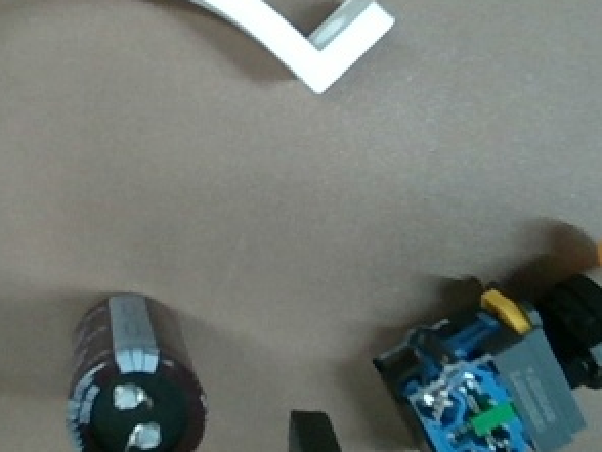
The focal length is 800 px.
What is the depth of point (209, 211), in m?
0.21
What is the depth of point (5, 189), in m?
0.20
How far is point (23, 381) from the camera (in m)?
0.21
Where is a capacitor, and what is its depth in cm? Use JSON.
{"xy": [134, 397], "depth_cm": 16.6}
